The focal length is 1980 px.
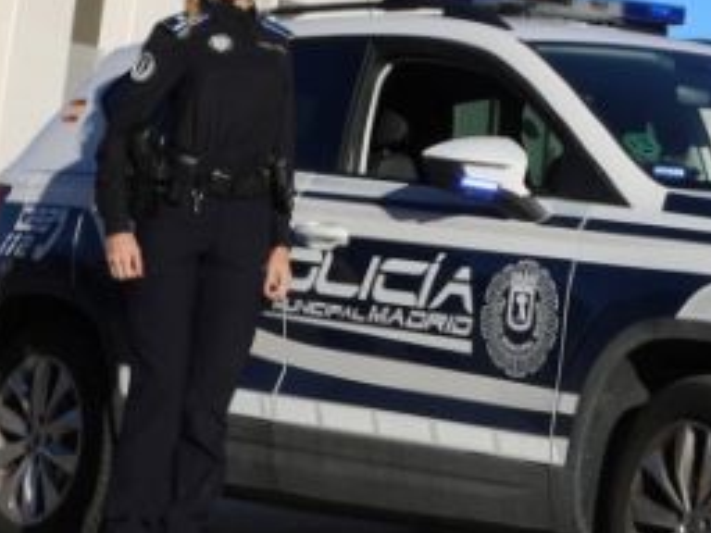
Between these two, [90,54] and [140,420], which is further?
[90,54]

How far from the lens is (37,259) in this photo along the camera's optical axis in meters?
6.42

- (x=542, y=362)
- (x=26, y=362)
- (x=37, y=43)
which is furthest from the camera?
(x=37, y=43)

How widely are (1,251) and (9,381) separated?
0.42 meters

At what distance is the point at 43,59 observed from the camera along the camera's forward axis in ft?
89.9

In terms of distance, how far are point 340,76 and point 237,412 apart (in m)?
1.03

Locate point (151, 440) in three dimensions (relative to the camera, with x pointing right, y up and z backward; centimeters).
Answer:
(-52, -45, -524)

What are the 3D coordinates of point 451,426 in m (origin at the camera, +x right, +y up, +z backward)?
(0.25, -0.41, -5.09)

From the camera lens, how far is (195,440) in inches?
207

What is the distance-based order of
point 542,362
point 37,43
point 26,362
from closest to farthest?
point 542,362 < point 26,362 < point 37,43

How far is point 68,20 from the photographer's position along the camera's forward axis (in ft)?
90.7

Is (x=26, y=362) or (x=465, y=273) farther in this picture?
(x=26, y=362)

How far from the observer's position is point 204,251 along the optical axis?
17.1 ft

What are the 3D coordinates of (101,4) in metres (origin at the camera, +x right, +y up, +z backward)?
(-3.72, 3.88, -30.04)

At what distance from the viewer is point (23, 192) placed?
21.8 feet

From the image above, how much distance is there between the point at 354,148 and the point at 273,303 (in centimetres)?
51

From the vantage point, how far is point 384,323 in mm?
5303

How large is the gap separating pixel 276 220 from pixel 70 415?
4.37ft

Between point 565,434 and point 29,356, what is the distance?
2.27m

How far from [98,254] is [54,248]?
25 cm

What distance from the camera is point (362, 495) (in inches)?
211

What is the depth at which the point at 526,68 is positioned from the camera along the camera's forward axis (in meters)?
5.37

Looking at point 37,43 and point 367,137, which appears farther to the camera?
point 37,43
